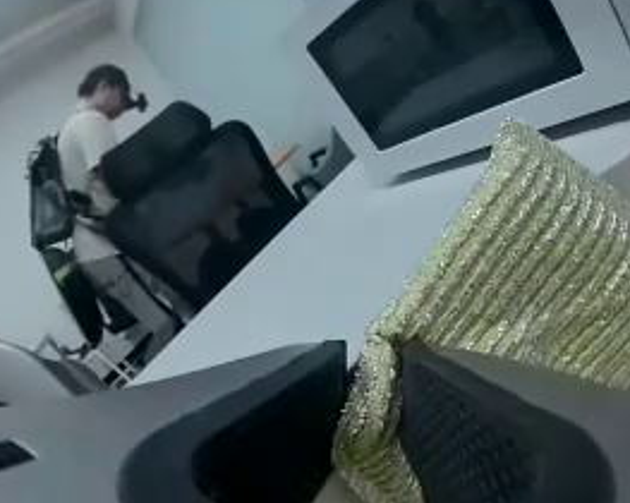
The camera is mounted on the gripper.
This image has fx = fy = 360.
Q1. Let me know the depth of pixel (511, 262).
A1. around 4.3 inches

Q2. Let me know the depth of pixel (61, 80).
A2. around 100.7 inches

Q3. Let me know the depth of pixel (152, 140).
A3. around 40.7 inches

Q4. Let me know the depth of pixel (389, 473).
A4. around 4.4 inches

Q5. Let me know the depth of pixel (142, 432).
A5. around 2.6 inches

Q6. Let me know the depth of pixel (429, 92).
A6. around 13.7 inches

